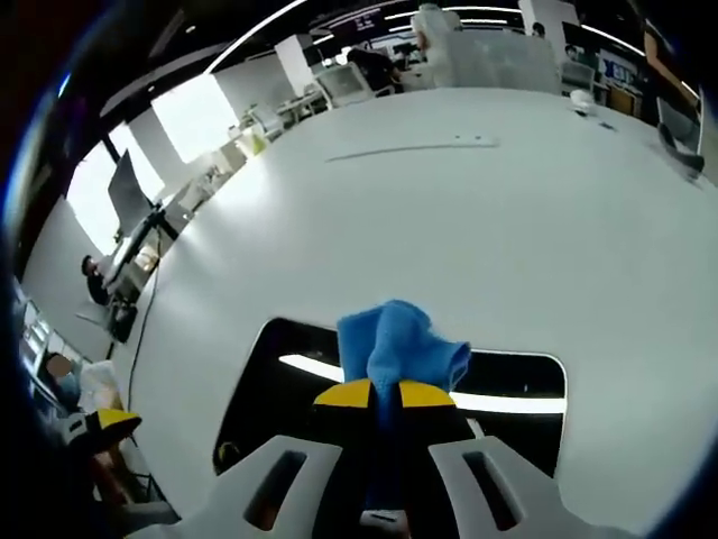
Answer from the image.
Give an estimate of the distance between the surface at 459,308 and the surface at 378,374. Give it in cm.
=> Around 7.9 centimeters, point to point.
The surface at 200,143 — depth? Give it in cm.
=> Its depth is about 330.1 centimeters.
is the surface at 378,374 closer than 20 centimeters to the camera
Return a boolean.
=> True
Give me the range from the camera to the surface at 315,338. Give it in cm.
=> About 16.7 centimeters.
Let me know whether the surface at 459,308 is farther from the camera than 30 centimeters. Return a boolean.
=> False
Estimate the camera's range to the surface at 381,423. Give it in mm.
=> 85 millimeters.
